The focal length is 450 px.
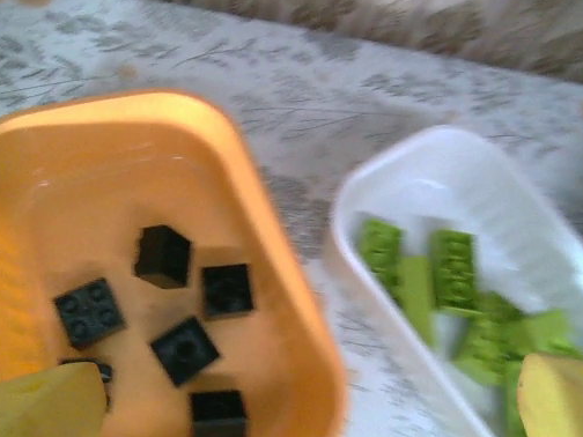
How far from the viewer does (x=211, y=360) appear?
0.267 metres

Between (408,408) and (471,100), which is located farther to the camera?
(471,100)

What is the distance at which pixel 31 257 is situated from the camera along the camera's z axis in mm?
287

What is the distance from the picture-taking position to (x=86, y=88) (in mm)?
352

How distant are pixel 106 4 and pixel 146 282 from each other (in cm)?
25.5

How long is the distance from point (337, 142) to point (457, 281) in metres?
0.151

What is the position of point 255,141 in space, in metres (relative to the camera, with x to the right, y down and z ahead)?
(-0.030, -0.063, 0.369)

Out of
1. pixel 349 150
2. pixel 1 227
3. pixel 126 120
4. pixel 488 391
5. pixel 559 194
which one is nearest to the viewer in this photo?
pixel 1 227

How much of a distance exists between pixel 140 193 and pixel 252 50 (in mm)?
176

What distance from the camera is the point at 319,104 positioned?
0.402 meters

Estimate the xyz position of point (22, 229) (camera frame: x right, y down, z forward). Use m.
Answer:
(-0.172, 0.007, 0.289)

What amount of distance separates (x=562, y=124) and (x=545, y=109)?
0.024 metres

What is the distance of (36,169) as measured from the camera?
0.956ft

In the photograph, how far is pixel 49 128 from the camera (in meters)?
0.273

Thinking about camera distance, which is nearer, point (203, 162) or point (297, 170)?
point (203, 162)

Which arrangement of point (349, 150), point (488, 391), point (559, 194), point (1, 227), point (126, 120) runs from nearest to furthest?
1. point (1, 227)
2. point (126, 120)
3. point (488, 391)
4. point (349, 150)
5. point (559, 194)

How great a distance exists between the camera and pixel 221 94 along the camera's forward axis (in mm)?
381

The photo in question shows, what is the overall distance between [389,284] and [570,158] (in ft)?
0.907

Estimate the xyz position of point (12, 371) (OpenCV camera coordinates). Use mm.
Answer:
(-139, 76, 225)

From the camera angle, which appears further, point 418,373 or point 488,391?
point 488,391

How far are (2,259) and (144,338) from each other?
0.305ft

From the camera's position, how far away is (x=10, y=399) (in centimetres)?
7.6

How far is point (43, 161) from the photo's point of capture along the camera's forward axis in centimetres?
29.0
